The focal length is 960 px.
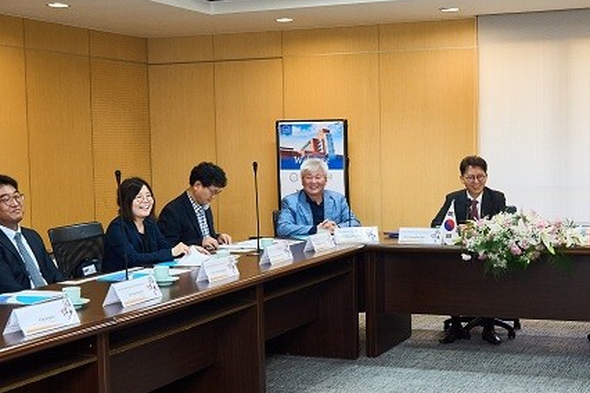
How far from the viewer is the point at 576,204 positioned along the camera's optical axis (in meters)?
8.42

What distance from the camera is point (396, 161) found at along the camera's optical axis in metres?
9.08

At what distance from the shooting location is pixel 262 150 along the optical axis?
9624 mm

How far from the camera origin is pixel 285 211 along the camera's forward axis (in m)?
7.10

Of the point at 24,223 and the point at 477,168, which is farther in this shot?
the point at 24,223

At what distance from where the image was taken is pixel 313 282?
19.2 feet

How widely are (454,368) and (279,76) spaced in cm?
443

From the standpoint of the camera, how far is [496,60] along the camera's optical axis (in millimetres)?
8622

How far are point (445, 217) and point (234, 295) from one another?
237 cm

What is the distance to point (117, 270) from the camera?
5.63 metres

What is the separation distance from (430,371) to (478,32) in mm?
3925

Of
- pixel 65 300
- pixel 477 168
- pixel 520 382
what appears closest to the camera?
pixel 65 300

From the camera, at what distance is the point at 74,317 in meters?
3.68

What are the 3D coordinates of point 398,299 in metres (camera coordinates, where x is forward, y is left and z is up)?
(6.33, -0.69, -0.69)

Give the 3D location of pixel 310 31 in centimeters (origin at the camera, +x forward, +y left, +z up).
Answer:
(931, -16, 159)

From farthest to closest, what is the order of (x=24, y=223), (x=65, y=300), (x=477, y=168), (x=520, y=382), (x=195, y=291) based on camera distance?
1. (x=24, y=223)
2. (x=477, y=168)
3. (x=520, y=382)
4. (x=195, y=291)
5. (x=65, y=300)

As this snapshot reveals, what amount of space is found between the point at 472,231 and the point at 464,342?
1.09m

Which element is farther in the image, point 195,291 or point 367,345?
point 367,345

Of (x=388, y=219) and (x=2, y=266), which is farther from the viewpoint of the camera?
(x=388, y=219)

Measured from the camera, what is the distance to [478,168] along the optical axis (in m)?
6.77

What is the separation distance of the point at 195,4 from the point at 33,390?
16.3 ft

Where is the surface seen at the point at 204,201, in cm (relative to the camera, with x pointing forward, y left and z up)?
(640, 59, -3)

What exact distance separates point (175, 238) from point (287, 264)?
51.8 inches
